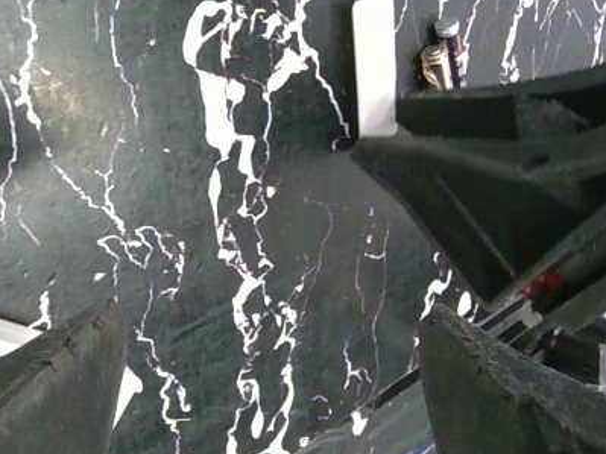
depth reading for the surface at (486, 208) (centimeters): 22.8
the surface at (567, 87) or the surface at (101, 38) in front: surface at (101, 38)
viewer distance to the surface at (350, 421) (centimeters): 34.9
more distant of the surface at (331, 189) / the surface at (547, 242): surface at (331, 189)
